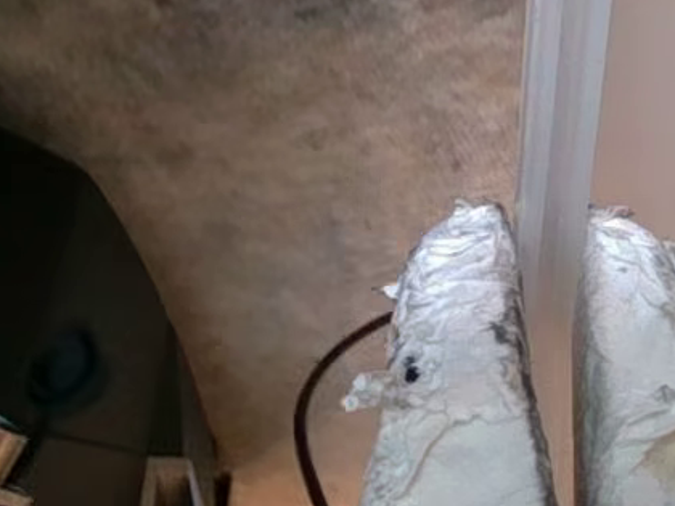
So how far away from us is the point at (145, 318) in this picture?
49.0 cm

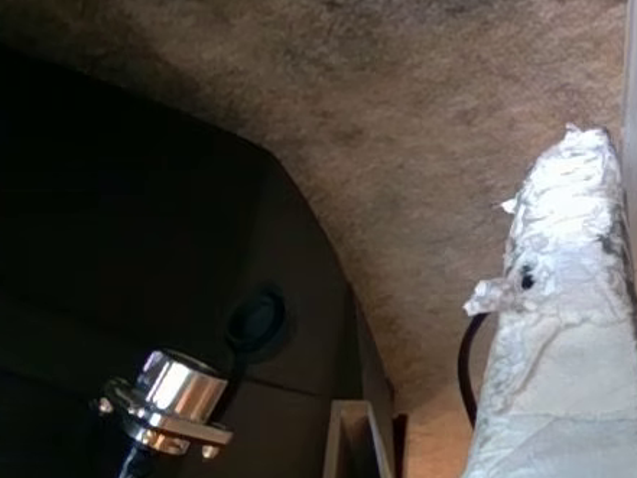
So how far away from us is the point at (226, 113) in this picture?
48.8 cm

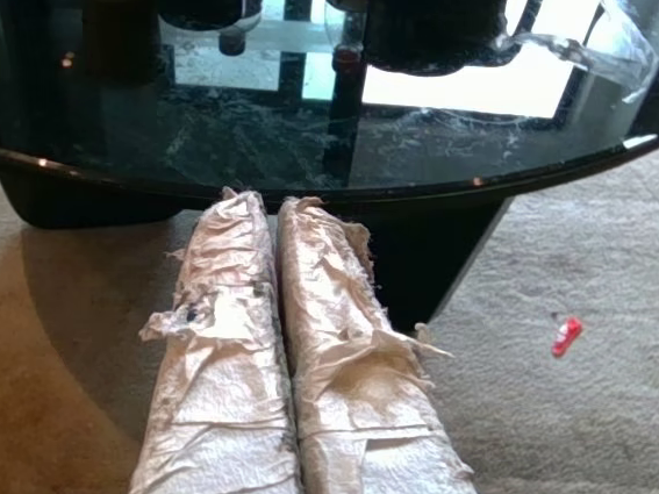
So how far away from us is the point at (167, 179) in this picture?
43.8 cm

